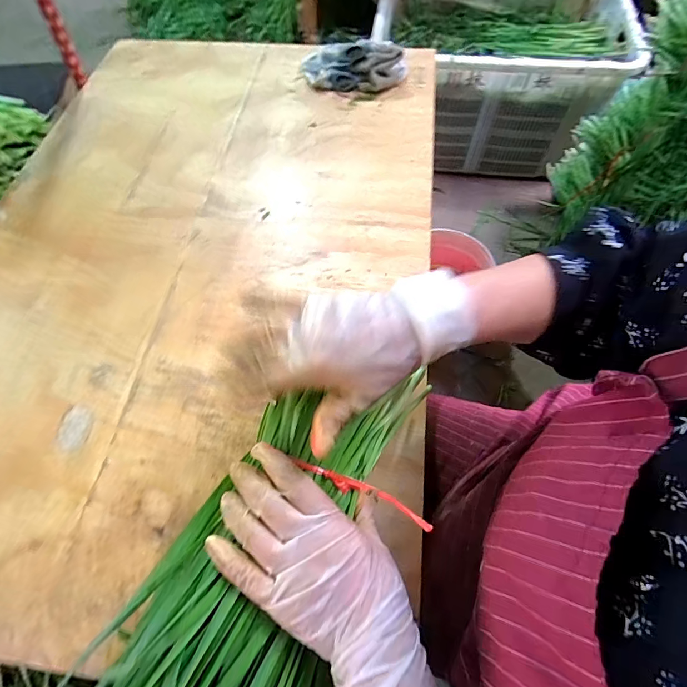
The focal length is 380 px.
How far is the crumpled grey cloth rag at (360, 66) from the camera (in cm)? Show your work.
Edge pixels: (300, 67), (406, 67)
True span ≈ 17.6 cm
Apparent span = 406 - 300 = 106 px
Distance = focal length * true span / apparent span = 380 * 17.6 / 106 = 63.1 cm
